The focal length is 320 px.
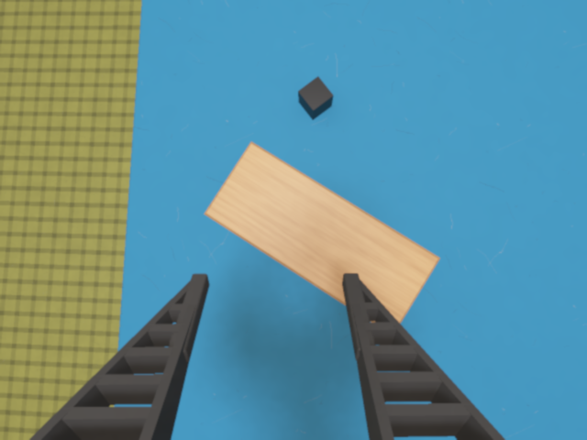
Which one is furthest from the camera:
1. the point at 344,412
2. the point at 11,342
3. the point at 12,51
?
the point at 12,51

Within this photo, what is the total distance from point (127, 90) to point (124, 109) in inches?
2.31

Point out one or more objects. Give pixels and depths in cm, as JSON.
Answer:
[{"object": "cube", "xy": [315, 98], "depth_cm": 25.0}, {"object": "block", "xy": [318, 232], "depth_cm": 18.2}]

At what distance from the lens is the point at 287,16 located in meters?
0.277

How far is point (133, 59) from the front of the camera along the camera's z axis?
941mm

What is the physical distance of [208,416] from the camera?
0.254 meters

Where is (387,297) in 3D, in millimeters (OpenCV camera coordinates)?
(53, 43, 177)

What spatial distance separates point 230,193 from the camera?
18.6 cm

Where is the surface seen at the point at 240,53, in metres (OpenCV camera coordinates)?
(-0.046, -0.145, 0.276)

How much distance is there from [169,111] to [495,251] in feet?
0.971

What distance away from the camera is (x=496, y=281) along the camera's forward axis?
0.253m

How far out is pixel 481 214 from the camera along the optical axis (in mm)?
257

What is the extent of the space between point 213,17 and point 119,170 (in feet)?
2.527

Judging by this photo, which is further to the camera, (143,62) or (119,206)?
(119,206)

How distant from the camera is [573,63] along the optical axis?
263 mm

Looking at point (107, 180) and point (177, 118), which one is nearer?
point (177, 118)

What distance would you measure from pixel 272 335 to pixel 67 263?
0.900m

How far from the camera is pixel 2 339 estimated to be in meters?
0.894
